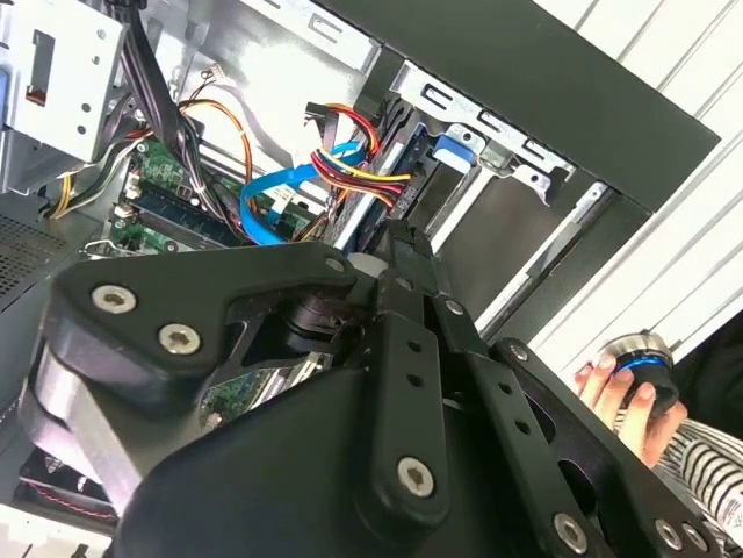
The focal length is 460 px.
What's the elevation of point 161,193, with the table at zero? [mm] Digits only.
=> 17
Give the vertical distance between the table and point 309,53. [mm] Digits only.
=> 0
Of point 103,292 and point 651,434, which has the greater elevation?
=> point 103,292
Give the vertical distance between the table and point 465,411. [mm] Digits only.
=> 288
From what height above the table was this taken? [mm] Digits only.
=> 354
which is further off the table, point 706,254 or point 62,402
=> point 62,402
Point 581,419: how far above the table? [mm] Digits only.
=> 284
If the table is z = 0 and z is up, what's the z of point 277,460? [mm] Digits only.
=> 313
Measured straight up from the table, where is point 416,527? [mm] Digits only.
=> 321
